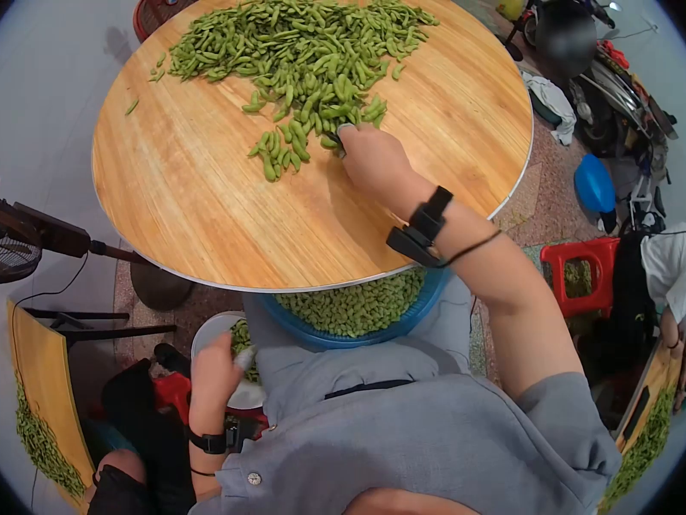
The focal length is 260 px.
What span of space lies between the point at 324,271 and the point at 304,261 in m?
0.03

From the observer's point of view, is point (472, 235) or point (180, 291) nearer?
point (472, 235)

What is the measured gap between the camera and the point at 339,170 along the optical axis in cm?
37.4

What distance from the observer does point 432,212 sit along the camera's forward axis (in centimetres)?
27.1

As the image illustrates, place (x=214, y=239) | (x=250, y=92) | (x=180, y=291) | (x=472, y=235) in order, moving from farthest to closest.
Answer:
(x=180, y=291)
(x=250, y=92)
(x=214, y=239)
(x=472, y=235)

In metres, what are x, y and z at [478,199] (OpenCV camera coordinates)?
(0.217, -0.091, 0.373)

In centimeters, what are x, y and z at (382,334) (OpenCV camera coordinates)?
(7.8, 15.2, 50.0)

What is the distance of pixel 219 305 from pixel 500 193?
1.11 meters

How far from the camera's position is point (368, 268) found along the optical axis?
354mm

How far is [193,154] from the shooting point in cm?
37.5

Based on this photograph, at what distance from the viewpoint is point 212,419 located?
271mm

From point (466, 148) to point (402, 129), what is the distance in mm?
117

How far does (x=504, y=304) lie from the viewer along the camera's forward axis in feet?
0.80

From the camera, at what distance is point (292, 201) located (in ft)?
1.20

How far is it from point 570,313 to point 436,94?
134.9 cm

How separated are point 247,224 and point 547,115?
2041 millimetres

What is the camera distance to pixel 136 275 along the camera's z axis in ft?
3.52

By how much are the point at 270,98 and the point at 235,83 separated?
9.7cm

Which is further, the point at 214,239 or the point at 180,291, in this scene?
the point at 180,291

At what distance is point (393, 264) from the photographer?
35.3 centimetres

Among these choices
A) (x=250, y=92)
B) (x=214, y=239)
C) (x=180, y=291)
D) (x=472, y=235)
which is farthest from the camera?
(x=180, y=291)

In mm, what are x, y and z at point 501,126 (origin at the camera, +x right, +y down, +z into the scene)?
(318, -255, 406)
